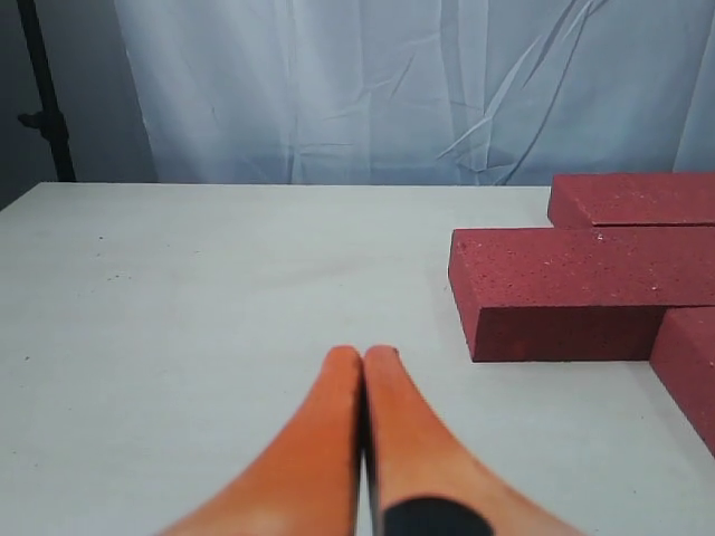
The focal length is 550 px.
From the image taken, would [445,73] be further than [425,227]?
Yes

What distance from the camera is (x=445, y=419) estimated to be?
1.181 ft

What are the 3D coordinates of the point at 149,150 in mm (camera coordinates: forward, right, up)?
(752, -281, 126)

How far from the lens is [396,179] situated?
0.749m

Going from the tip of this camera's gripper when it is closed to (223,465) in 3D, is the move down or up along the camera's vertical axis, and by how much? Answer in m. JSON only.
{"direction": "down", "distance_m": 0.100}

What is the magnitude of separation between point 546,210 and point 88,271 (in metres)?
0.489

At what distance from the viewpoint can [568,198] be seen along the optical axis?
0.563 m

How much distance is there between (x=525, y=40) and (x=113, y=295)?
535mm

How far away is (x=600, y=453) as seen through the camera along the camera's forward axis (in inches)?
13.26

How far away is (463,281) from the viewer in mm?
440

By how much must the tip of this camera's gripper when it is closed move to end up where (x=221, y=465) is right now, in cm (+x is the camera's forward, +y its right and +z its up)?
(20.9, -8.1, -10.0)

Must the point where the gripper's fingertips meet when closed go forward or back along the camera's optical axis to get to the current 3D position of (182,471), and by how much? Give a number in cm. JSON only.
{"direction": "forward", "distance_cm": 20.5}

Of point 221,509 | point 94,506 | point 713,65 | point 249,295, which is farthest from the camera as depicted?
point 713,65

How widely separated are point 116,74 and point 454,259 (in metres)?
0.505

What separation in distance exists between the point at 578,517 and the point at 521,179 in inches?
20.21

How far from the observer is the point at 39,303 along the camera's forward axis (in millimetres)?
474

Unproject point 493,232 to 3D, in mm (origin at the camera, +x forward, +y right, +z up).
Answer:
(483, 120, 9)

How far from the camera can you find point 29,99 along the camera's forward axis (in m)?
0.713

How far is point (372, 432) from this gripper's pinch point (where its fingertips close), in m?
0.033

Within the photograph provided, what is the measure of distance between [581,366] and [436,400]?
0.380 feet

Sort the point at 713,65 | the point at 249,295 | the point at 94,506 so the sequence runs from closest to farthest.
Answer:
the point at 94,506, the point at 249,295, the point at 713,65

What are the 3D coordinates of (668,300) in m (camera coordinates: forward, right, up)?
(0.392, 0.221, -0.041)

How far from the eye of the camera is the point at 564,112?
0.701 metres

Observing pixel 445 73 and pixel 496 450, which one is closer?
pixel 496 450

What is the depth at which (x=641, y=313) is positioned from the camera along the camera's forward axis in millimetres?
390

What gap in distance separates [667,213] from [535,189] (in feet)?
0.628

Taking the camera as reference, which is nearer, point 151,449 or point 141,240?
point 151,449
